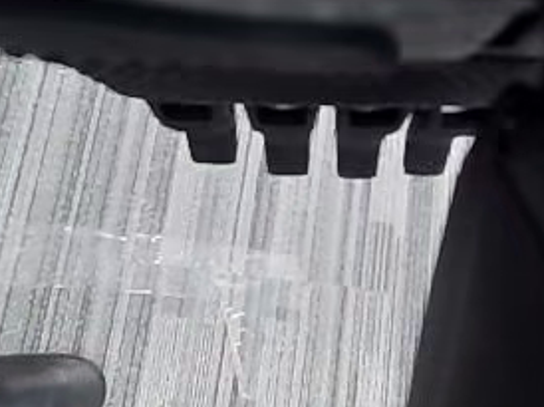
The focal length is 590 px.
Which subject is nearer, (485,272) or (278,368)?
(485,272)

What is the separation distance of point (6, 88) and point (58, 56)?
0.616 metres

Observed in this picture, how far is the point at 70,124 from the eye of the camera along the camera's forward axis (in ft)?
2.050

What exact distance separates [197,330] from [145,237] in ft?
0.355

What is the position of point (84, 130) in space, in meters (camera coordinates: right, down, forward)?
(-0.189, -0.075, 0.625)

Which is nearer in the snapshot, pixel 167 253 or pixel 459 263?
pixel 459 263

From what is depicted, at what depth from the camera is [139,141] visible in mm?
633

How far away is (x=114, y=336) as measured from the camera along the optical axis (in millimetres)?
600

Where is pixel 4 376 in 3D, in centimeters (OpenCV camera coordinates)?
(-20.9, 13.7, 49.8)

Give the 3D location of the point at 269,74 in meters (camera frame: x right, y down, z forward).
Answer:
(0.000, -0.014, 0.066)

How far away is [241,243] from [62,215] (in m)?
0.177

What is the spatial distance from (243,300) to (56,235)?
194 millimetres

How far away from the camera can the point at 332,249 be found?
0.650 metres

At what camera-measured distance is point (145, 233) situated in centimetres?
61.9

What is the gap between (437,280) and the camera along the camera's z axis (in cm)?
6.4

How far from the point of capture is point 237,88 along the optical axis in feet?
0.246

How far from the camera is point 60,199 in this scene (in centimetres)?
61.1

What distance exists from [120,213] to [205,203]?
85mm

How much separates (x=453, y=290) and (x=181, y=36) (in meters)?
0.037

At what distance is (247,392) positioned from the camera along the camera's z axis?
2.009 feet

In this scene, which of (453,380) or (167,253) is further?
(167,253)
